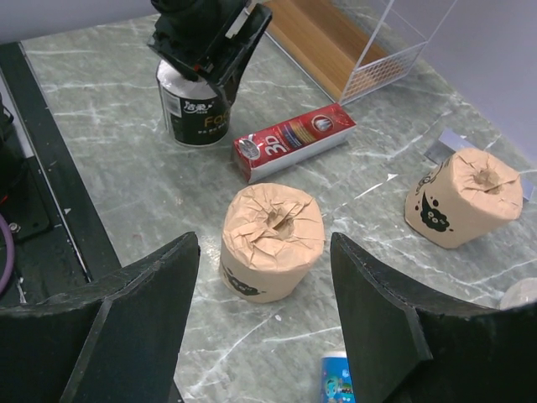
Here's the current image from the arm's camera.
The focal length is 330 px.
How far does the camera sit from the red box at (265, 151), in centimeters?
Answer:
47.3 cm
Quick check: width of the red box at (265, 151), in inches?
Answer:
2.5 in
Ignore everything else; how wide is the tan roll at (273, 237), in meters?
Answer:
0.101 m
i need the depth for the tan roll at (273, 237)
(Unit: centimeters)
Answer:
32.7 cm
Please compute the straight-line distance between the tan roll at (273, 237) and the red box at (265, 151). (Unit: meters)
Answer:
0.181 m
